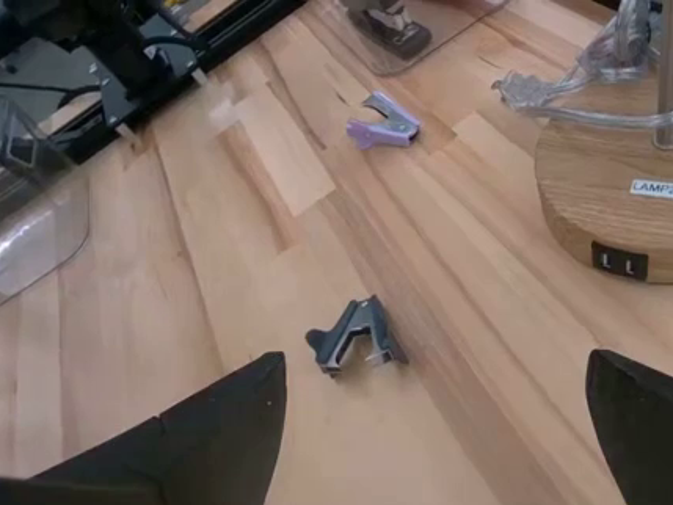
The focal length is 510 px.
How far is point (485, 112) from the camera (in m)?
0.38
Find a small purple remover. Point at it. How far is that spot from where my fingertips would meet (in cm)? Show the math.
Where the fingertips would meet: at (442, 372), depth ≈ 10.9 cm
Small purple remover: at (391, 132), depth ≈ 39.4 cm
Forward = object depth - fingertip depth = 39.4 - 10.9 = 28.5 cm
Right of the fingertips ≈ -1.2 cm
Down from the fingertips ≈ -13.7 cm
Total distance = √(forward² + right² + down²) = √(28.5² + (-1.2)² + (-13.7)²) = 31.6 cm
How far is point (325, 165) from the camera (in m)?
0.42
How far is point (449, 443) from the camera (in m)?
0.27
